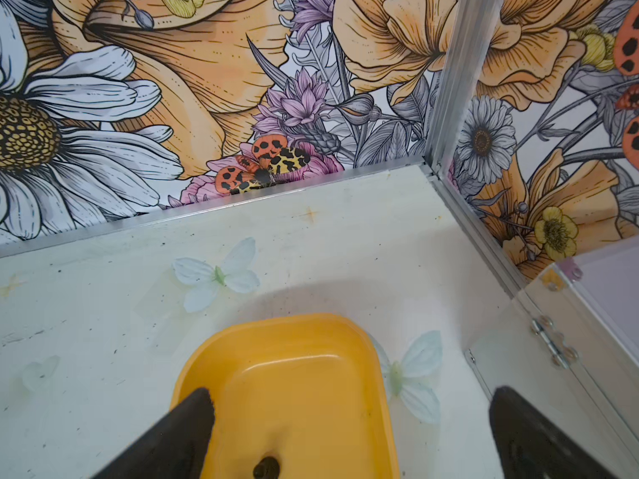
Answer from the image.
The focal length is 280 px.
If the hand keeps moving straight where it points, how far until the fingertips are level with the yellow tray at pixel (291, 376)?
1: 81 millimeters
2: 137 millimeters
2
Operator check: the yellow tray left or right of TCP?
1: right
2: left
2
